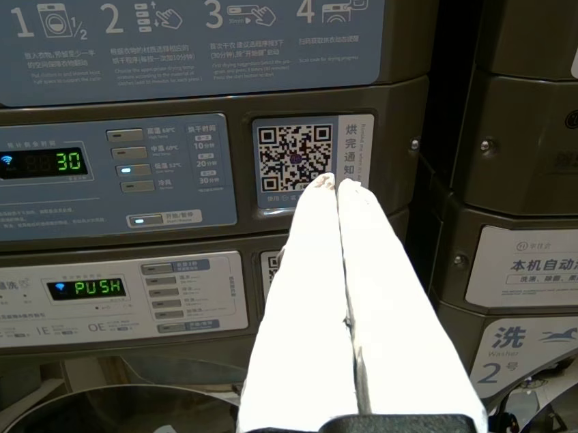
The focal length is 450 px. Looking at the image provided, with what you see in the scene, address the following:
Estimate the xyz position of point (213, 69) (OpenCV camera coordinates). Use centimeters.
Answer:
(-5.5, -10.8, 33.3)

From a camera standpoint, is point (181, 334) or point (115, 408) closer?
point (181, 334)

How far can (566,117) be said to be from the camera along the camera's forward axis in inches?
14.66

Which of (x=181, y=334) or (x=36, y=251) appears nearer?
(x=36, y=251)

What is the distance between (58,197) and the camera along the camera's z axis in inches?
14.92

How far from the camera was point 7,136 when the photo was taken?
347mm

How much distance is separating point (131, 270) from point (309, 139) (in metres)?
0.208

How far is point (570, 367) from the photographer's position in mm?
573

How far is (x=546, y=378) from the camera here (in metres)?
0.580

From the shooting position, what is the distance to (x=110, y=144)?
1.167 ft

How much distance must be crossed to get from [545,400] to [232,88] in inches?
22.97

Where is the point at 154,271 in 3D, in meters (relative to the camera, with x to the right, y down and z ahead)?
(-0.127, 0.052, 0.429)

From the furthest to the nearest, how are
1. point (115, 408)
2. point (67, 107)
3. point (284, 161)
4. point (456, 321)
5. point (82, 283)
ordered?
point (115, 408) → point (456, 321) → point (82, 283) → point (284, 161) → point (67, 107)

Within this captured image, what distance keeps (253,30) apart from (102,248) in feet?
0.773

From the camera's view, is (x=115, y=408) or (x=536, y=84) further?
(x=115, y=408)

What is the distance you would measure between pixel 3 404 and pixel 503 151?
25.51 inches

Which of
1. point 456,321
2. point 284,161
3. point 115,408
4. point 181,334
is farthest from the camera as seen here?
point 115,408

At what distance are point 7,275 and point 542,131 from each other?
1.648 feet

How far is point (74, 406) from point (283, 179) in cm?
41.7

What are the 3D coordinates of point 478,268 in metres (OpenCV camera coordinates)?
(0.202, 0.055, 0.473)

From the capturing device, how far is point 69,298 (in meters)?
0.444

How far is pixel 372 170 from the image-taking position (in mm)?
399

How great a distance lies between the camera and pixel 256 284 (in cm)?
45.5
